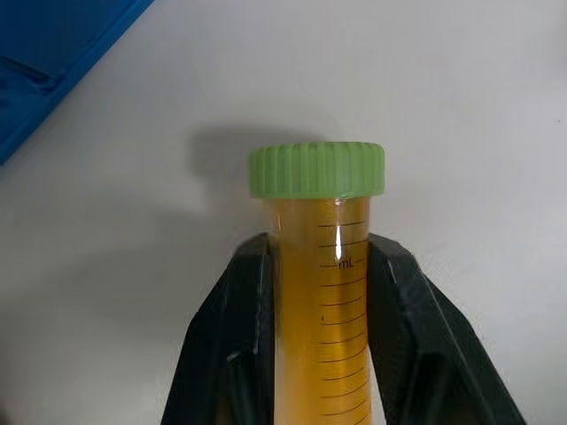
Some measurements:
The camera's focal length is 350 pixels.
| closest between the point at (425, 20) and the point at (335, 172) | point at (335, 172) |
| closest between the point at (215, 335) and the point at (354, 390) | point at (215, 335) |
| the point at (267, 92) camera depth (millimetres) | 109 |
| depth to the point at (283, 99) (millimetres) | 110 |
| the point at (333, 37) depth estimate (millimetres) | 108 |
